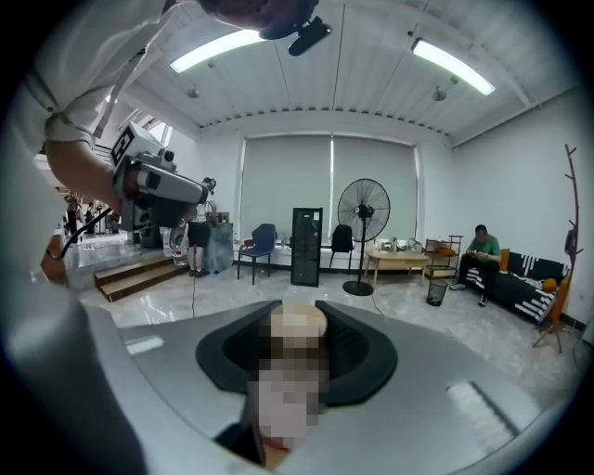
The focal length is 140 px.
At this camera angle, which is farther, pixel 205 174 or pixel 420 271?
pixel 205 174

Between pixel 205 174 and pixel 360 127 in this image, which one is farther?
pixel 205 174

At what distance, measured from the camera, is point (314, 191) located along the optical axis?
8.321 ft

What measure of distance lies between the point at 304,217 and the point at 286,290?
981 millimetres

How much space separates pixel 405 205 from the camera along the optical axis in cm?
236.1

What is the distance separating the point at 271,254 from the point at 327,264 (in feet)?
3.297

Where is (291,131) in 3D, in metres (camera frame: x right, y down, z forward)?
(-0.164, -1.995, 2.374)

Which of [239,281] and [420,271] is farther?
[420,271]

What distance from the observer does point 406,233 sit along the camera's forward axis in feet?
7.880

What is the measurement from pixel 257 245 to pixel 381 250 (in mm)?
2169

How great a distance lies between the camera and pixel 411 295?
150.2 centimetres

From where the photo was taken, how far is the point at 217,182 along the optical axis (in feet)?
8.187

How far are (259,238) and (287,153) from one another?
68.05 inches

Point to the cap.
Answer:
(298, 321)

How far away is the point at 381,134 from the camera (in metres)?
2.122

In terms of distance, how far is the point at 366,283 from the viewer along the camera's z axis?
189.6cm

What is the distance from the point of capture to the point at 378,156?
2.332m

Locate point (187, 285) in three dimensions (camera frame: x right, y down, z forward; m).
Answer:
(-1.511, 0.690, 1.510)
